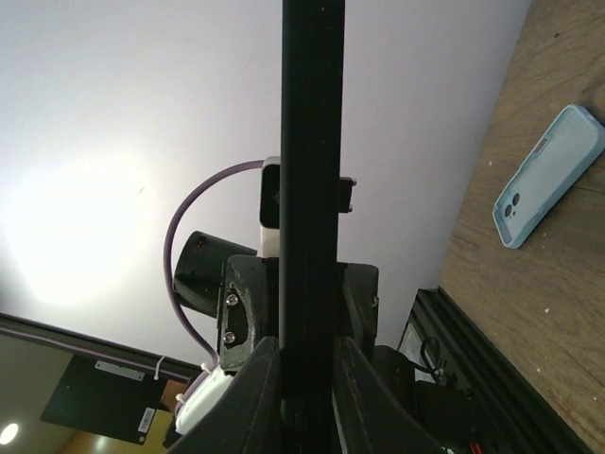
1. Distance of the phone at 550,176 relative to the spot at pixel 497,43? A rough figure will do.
34 cm
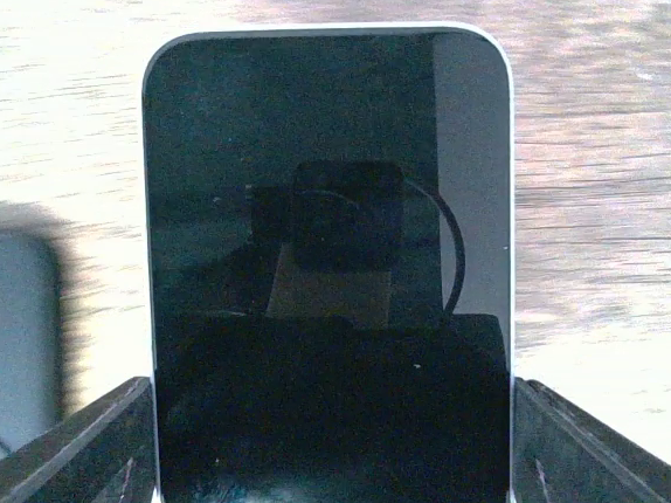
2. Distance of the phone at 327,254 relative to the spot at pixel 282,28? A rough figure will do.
4 cm
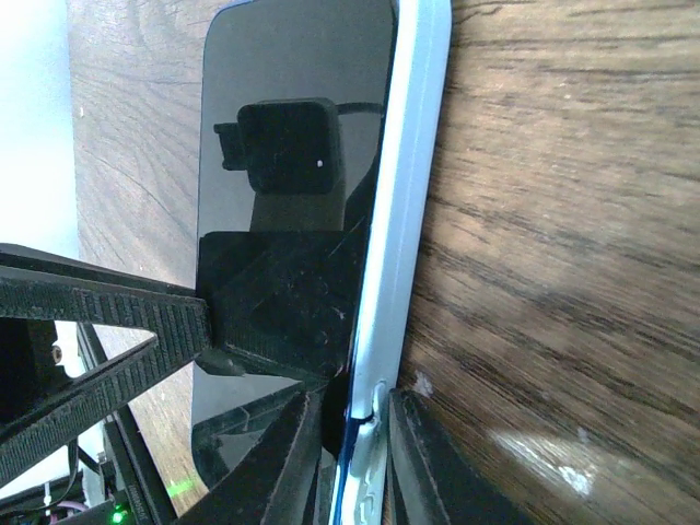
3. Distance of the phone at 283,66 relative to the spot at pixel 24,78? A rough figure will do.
46 cm
